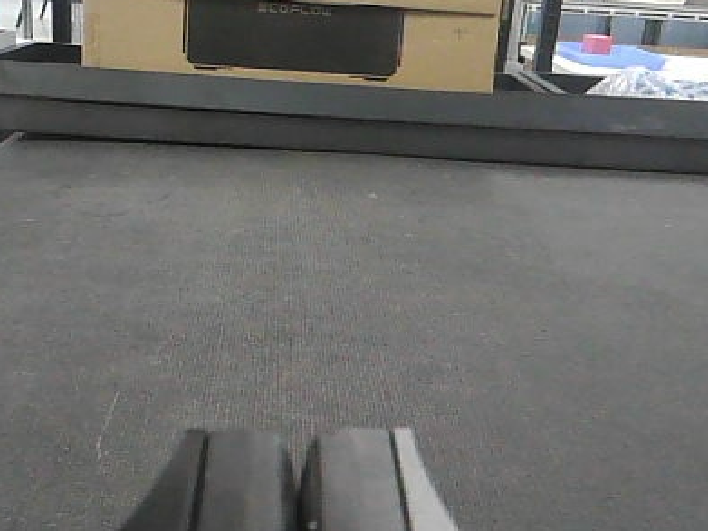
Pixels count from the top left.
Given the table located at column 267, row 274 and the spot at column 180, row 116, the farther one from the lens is the spot at column 180, row 116.
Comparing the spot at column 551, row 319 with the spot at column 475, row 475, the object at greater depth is the spot at column 551, row 319.
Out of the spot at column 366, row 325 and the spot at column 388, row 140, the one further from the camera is the spot at column 388, row 140.
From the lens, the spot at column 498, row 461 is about 43 centimetres away.
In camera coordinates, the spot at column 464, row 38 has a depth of 97 centimetres.
